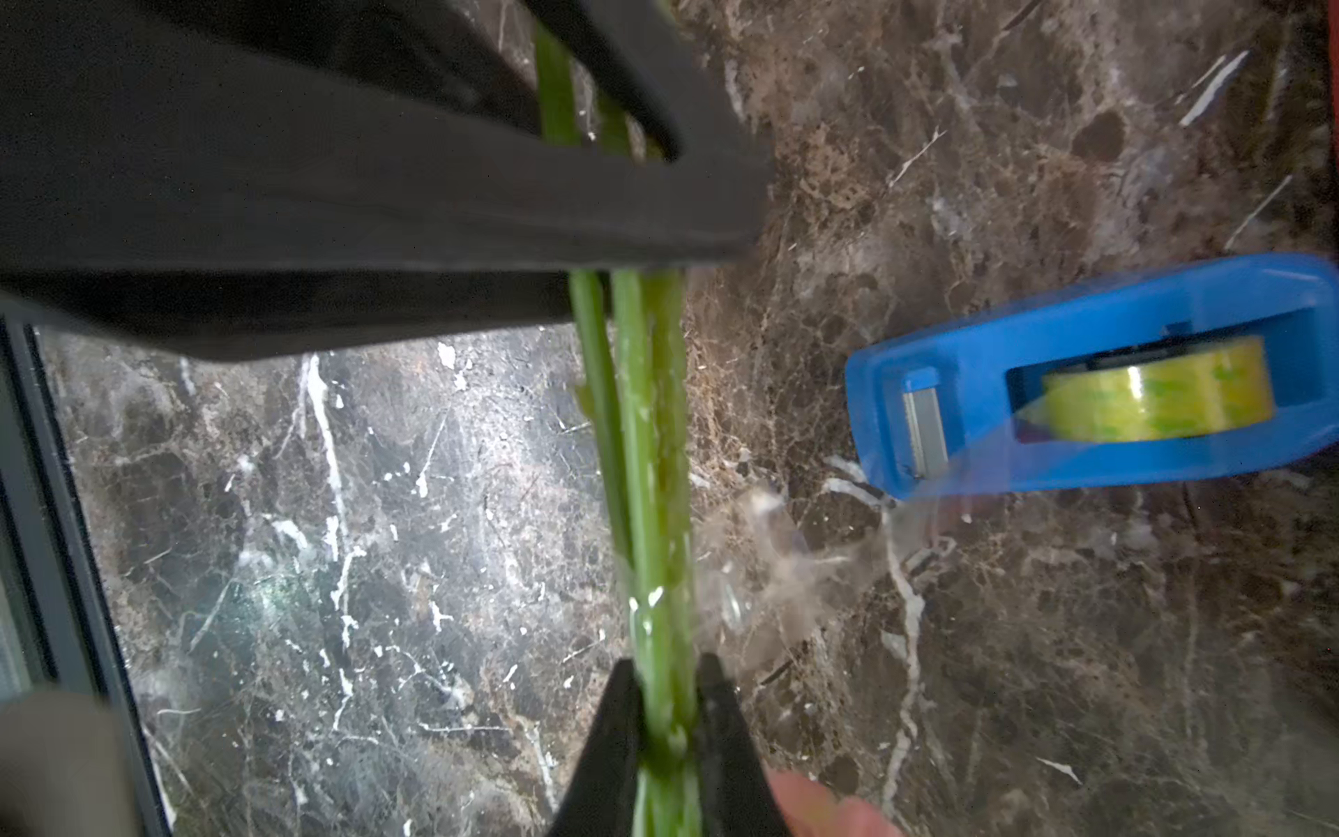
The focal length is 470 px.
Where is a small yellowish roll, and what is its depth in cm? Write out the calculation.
Pixel: (1197, 393)
Endpoints: (1151, 361), (1165, 439)
Size in the image = sqrt((1165 - 1151)^2 + (439 - 361)^2) = 79 px
Physical size: about 1.9 cm
Distance from the camera = focal length * physical size / size in the image = 470 * 1.9 / 79 = 11.3 cm
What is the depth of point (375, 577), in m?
0.220
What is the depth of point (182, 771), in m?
0.247
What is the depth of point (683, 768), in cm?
7.4
